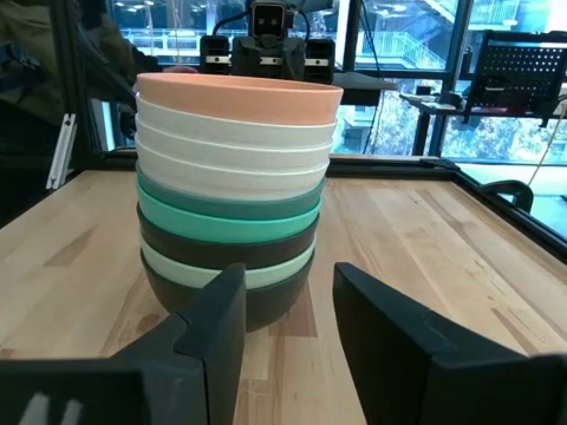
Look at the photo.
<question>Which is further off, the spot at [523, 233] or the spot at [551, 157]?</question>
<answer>spot at [551, 157]</answer>
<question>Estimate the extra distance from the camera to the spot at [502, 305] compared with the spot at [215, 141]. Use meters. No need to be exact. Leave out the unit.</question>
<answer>0.18</answer>
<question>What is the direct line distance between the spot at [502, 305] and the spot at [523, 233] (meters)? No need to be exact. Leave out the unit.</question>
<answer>0.21</answer>
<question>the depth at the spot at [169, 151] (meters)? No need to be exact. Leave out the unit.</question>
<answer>0.24</answer>
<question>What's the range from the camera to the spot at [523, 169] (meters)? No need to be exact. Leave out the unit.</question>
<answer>3.83</answer>
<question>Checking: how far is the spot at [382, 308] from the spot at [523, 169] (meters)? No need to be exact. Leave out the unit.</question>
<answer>4.40</answer>
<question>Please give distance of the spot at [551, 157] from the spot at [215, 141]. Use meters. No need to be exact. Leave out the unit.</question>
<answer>4.64</answer>
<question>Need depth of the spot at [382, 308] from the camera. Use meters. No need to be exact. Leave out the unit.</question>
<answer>0.08</answer>
